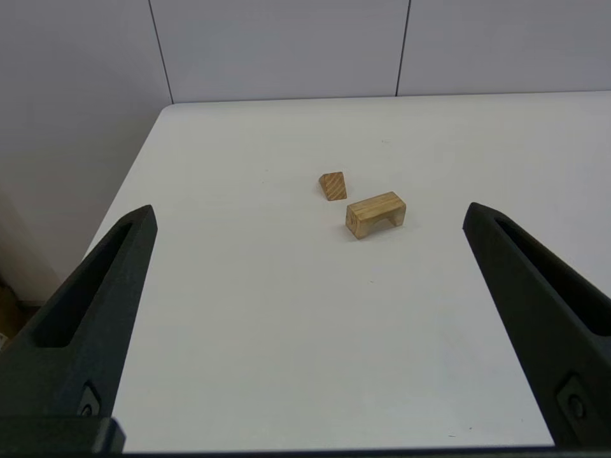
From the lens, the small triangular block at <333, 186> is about 51.5 centimeters away.
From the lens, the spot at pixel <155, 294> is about 40.2 centimeters away.
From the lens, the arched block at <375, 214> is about 45.1 centimeters away.
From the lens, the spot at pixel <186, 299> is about 39.8 centimeters away.
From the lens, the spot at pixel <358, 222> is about 44.7 centimeters away.
